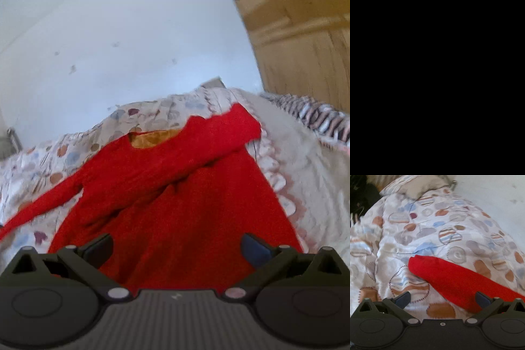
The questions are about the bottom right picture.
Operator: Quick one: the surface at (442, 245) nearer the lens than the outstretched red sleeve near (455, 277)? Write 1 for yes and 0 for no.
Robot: 0
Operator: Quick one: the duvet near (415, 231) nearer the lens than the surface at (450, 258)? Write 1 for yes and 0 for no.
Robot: 0
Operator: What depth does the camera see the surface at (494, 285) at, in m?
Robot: Roughly 0.216 m
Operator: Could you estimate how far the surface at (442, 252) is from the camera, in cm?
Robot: Roughly 24.9 cm
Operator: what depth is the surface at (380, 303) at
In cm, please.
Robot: Roughly 8.2 cm
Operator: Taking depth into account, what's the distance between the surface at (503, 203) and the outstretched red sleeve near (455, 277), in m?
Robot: Roughly 1.371 m
